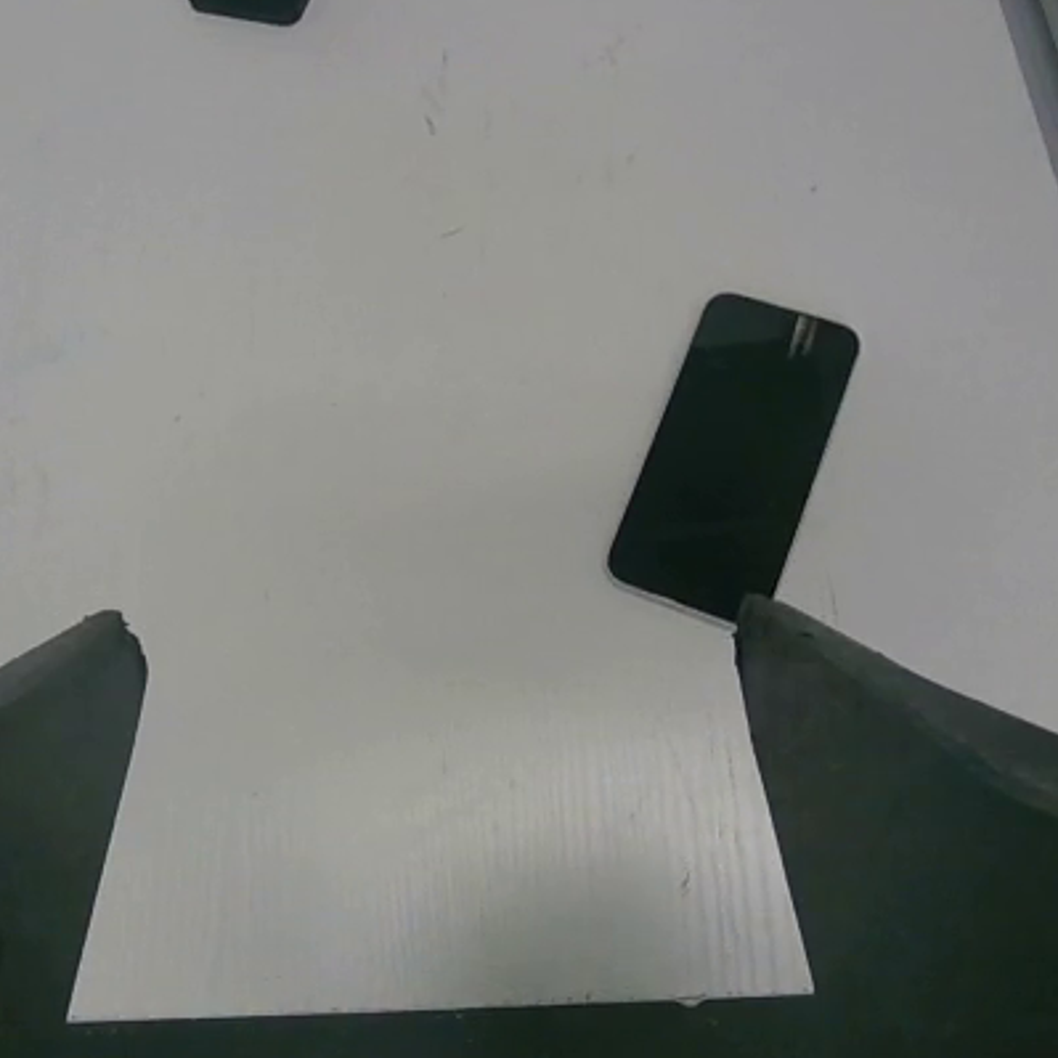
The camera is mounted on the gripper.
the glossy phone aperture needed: 69 millimeters
